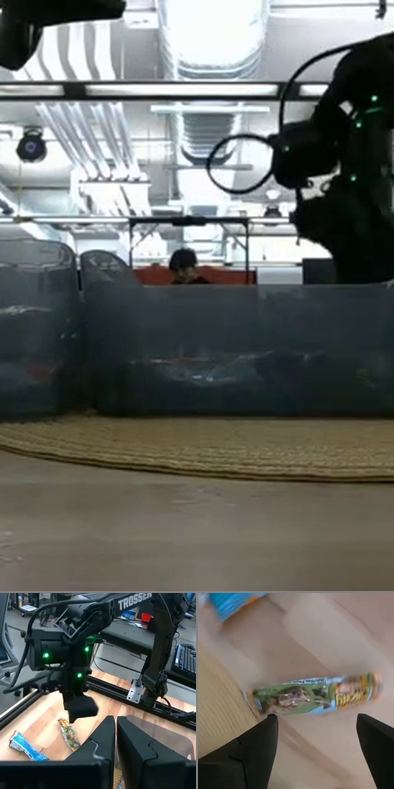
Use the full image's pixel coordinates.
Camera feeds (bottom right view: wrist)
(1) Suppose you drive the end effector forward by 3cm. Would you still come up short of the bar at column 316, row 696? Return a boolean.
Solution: True
